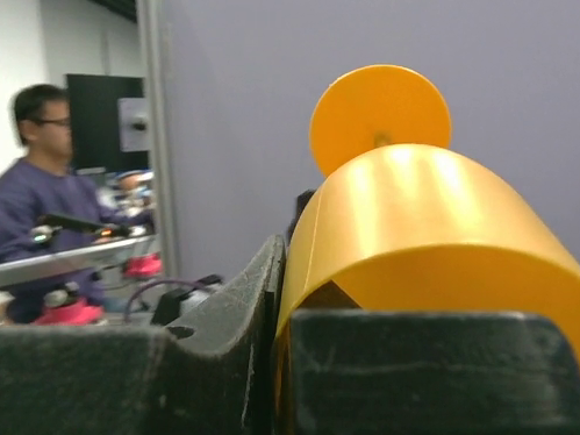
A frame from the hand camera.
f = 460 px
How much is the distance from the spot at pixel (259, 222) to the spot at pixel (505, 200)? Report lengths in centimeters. 71.8
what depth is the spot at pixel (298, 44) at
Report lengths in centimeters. 75.0
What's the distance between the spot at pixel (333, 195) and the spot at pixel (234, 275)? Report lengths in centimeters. 74.3
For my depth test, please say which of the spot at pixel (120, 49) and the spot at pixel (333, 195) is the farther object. spot at pixel (120, 49)
